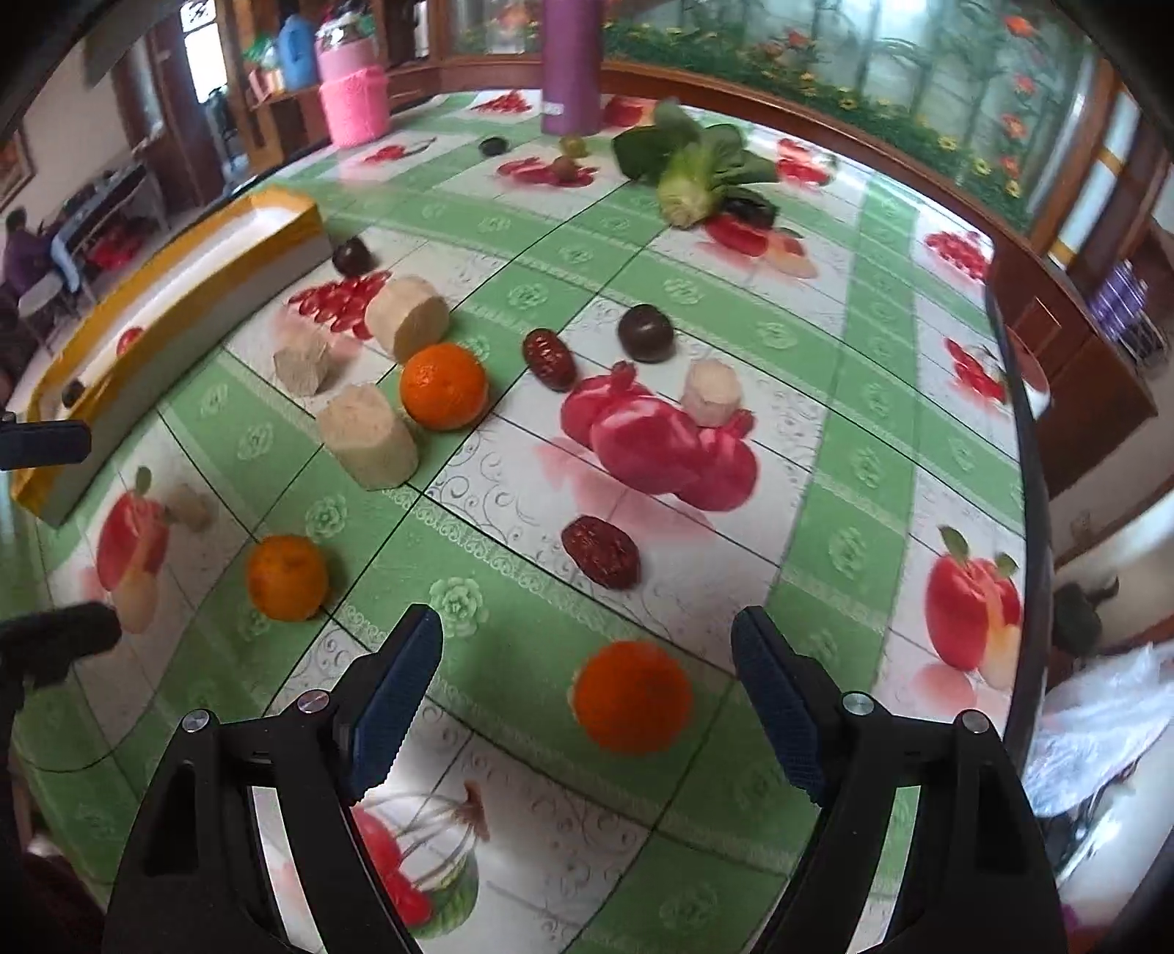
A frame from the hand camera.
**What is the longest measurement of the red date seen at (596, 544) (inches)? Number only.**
1.2

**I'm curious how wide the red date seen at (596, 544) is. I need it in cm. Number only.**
1.9

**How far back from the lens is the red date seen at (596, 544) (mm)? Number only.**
148

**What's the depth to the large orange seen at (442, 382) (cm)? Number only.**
16.1

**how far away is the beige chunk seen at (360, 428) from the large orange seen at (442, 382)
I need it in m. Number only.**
0.035

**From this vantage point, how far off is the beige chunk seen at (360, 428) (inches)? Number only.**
5.7

